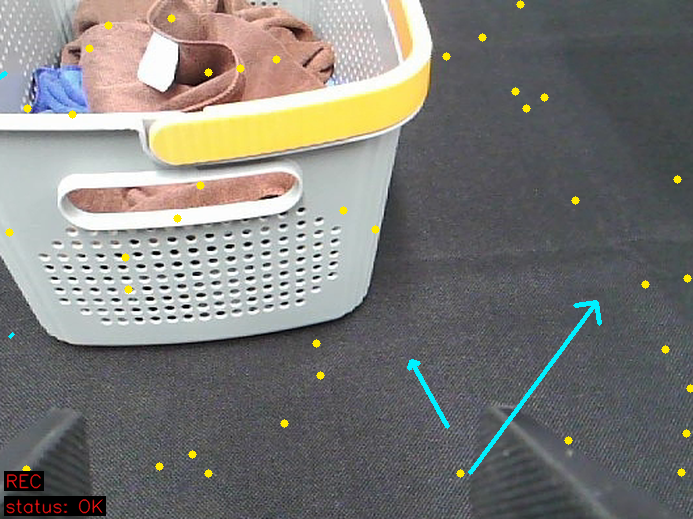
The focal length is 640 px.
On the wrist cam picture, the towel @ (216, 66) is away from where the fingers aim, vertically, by 0.055 metres up.
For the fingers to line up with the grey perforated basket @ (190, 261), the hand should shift 0.046 metres to the left.
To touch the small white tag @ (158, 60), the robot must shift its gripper 0.079 metres to the left, 0.058 metres up and 0.375 metres forward.
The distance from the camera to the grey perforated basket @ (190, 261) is 0.362 metres.
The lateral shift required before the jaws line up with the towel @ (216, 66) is 0.038 metres to the left.
